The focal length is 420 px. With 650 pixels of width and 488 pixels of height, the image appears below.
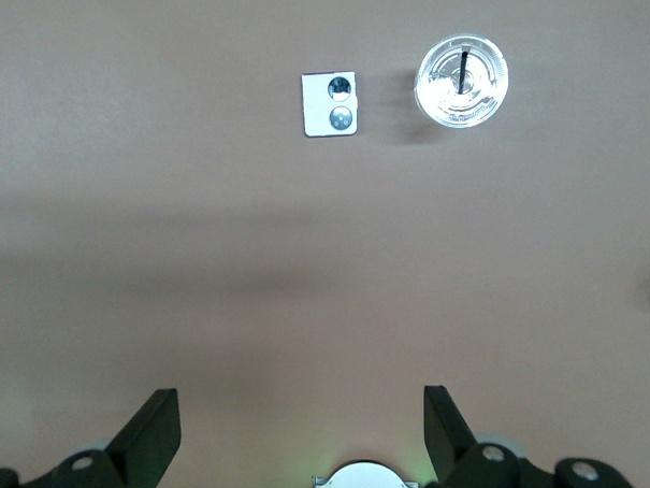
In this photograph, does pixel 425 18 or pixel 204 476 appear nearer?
pixel 425 18

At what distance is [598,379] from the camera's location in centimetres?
66.0

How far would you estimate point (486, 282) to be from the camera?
2.090ft

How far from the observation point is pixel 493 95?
448 mm

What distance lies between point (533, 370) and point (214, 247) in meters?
0.55

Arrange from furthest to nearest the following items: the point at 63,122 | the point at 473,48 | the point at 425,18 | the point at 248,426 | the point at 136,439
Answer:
the point at 248,426 > the point at 63,122 > the point at 425,18 > the point at 473,48 > the point at 136,439

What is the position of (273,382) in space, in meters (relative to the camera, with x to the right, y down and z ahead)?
(-0.087, 0.234, 0.705)

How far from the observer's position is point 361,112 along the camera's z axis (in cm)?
59.4

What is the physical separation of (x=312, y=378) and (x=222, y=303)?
19.5 centimetres

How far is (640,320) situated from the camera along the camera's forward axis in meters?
0.63

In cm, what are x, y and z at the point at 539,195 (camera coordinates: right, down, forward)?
(31.4, -7.1, 60.1)

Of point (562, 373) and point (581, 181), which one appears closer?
point (581, 181)

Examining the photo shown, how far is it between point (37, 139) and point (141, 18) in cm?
24.7

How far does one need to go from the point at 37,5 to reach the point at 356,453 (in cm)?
85.7

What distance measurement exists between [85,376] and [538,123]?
0.84 metres

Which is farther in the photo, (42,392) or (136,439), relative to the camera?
(42,392)

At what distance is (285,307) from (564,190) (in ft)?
1.50

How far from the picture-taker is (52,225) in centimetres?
66.8

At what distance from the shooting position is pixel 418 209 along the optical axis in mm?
620

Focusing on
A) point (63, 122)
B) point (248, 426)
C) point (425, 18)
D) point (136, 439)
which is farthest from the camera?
point (248, 426)

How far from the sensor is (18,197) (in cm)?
66.2

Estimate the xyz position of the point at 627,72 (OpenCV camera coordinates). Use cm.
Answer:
(41.1, -23.3, 55.4)

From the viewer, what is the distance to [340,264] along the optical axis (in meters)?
0.65
